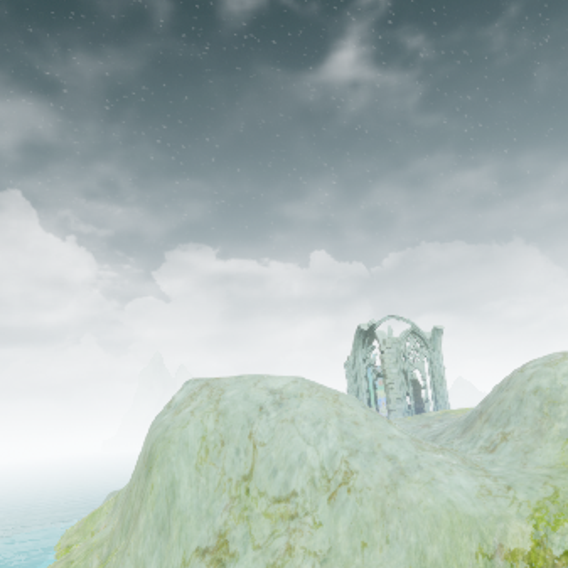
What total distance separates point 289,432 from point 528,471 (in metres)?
9.11

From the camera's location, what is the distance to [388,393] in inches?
1848

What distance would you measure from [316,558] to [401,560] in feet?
9.72

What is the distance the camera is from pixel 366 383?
174 ft

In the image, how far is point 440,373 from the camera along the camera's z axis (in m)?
49.4

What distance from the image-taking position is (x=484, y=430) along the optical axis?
23.6 metres

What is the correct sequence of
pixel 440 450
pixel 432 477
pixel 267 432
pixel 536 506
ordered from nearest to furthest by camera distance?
pixel 536 506
pixel 432 477
pixel 440 450
pixel 267 432

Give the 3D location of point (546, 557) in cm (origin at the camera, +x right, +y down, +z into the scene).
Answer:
(777, 815, 1467)

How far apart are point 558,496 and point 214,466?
12678 millimetres

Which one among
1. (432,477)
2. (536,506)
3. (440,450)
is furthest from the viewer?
(440,450)

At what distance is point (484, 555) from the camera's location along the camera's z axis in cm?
1535

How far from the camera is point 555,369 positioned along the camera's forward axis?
907 inches

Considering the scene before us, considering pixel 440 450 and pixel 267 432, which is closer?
pixel 440 450

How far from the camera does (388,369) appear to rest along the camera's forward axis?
156 feet

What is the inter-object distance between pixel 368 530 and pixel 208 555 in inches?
244

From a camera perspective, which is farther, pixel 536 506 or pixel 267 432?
pixel 267 432

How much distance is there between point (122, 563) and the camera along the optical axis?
2035 cm

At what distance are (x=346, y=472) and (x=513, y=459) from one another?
6962mm

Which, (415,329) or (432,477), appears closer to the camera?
(432,477)

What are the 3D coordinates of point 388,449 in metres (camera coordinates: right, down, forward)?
(3.97, 6.43, 19.59)

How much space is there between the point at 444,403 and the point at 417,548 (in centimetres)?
3436

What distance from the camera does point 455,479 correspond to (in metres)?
17.9

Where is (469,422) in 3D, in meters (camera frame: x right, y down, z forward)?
(9.31, 7.15, 26.01)
